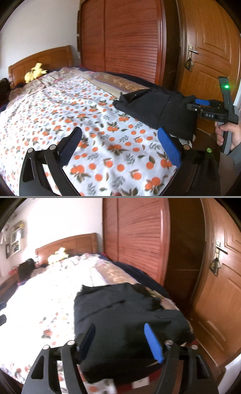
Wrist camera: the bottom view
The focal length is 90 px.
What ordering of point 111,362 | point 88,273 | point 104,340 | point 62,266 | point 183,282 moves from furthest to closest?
point 62,266, point 88,273, point 183,282, point 104,340, point 111,362

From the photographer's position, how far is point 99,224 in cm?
151.2

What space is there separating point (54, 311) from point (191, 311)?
3.835 feet

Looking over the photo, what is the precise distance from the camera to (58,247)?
1.369m

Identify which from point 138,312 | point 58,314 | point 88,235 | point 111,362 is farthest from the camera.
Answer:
point 88,235

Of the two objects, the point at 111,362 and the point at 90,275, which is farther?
the point at 90,275

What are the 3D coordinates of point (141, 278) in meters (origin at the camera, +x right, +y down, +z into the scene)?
(0.126, -0.130, 0.529)

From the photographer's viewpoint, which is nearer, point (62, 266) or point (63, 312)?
point (63, 312)

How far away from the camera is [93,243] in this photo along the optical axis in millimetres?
1653

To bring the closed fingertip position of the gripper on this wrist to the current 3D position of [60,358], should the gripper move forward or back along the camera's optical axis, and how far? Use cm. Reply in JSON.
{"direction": "back", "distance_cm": 7.2}

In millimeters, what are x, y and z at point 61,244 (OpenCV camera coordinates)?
(-1217, -1163, 1379)

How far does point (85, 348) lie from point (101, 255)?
5.235ft

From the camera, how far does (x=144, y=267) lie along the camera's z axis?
598mm

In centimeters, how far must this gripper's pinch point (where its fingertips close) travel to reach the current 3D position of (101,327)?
5.3

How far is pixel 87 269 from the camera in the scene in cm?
77.2

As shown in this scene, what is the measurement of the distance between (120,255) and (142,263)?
1.411ft

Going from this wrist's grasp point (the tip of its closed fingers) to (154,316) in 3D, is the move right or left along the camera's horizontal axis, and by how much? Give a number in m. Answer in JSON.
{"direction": "right", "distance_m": 0.065}

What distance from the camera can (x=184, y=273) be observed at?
19.76 inches

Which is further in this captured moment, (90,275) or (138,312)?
(90,275)

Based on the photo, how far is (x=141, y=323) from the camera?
161 millimetres

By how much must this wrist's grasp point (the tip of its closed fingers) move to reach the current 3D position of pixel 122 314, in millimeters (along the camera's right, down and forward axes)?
(3, -8, 58)

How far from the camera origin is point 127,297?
23.5 centimetres

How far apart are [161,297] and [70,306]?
1.371 ft

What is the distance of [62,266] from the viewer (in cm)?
122.1

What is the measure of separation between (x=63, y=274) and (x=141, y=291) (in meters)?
0.881

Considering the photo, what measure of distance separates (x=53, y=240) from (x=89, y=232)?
2.748 ft

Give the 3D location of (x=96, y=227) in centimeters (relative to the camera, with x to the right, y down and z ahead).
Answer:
(-53.9, -161.5, 153.5)
